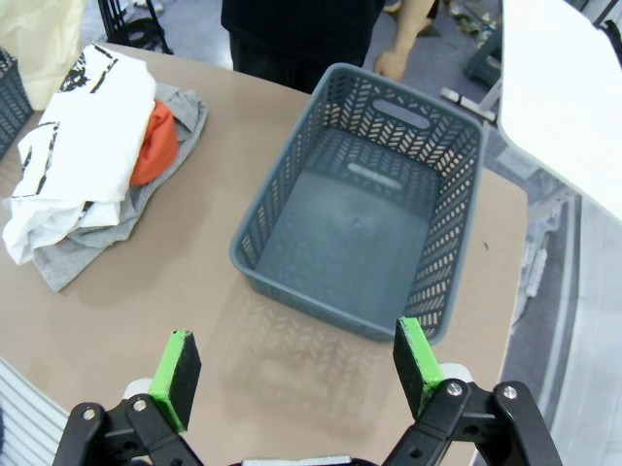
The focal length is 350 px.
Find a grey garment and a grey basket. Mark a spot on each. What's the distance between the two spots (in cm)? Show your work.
Grey garment: pixel (59, 262), depth ≈ 40.1 cm
Grey basket: pixel (351, 237), depth ≈ 47.0 cm
Difference across the image ≈ 40.3 cm
Depth difference = 47.0 − 40.1 = 6.9 cm
Total distance = √(difference across the image² + depth difference²) = √(40.3² + 6.9²) = 40.9 cm
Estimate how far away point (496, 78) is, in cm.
178.6
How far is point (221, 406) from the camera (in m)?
0.383
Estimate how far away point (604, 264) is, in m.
1.302
